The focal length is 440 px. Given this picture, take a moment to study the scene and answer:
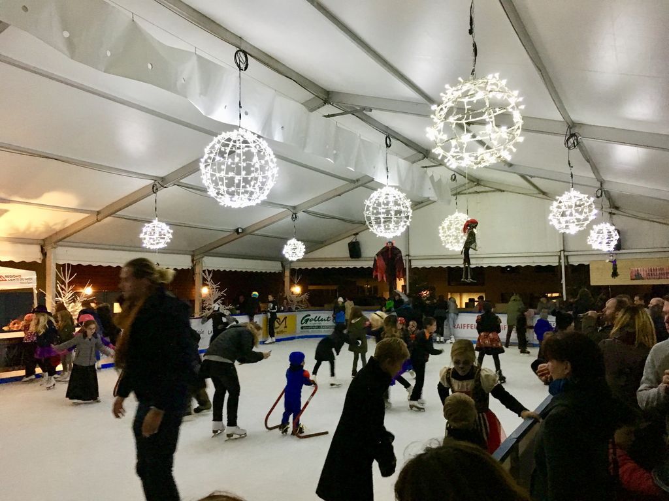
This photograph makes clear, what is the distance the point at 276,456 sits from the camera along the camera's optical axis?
3.52 metres

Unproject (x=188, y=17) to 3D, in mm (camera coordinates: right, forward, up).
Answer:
(-1209, 3676, 1933)

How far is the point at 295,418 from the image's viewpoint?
13.2 feet

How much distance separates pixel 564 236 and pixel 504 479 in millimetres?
12515

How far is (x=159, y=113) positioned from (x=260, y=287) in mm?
11899

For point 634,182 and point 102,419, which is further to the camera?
point 634,182

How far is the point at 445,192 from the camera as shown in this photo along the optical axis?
9.09 m

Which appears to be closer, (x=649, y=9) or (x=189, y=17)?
(x=649, y=9)

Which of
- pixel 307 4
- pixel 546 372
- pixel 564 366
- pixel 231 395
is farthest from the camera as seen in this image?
pixel 231 395

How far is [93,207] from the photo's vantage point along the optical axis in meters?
8.20

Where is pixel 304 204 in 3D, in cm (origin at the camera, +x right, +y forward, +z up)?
(-71, 1062, 110)

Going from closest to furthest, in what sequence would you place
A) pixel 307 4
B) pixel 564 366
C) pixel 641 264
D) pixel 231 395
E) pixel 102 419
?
pixel 564 366 → pixel 307 4 → pixel 231 395 → pixel 102 419 → pixel 641 264

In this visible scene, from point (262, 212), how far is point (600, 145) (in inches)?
292

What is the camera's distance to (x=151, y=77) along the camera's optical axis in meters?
3.16

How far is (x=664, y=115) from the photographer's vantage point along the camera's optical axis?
350 centimetres

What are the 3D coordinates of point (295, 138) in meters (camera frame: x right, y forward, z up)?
(-0.42, 4.85, 1.22)

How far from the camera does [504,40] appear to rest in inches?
112

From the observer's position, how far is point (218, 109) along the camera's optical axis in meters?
3.84

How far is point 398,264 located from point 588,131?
4481mm

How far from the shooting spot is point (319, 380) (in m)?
6.50

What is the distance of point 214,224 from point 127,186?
9.96 feet

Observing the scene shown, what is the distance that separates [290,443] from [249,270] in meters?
10.1

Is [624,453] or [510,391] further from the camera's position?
[510,391]
